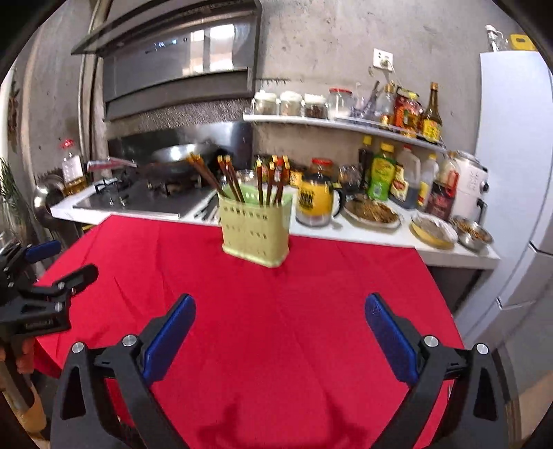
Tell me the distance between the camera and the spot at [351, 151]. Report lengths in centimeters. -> About 80.6 cm.
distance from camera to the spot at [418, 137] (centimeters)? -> About 62.9 cm.
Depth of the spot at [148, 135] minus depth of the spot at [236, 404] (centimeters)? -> About 65.8 cm.
